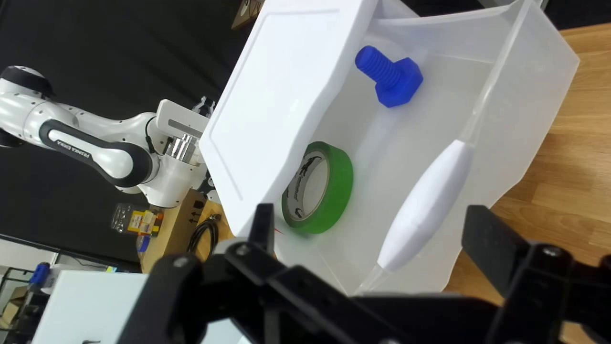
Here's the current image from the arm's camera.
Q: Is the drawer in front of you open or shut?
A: The drawer is open.
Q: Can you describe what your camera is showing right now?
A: I see an open, translucent white drawer holding a blue bolt and a roll of green tape, with my black gripper in front of it and a white robot arm in the background.
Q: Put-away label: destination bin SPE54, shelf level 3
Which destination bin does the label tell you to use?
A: The label gives destination bin SPE54.
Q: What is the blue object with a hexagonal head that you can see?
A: It is a blue bolt.
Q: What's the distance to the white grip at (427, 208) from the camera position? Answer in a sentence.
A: The range from the camera to the white grip at (427, 208) is 20.7 centimetres.
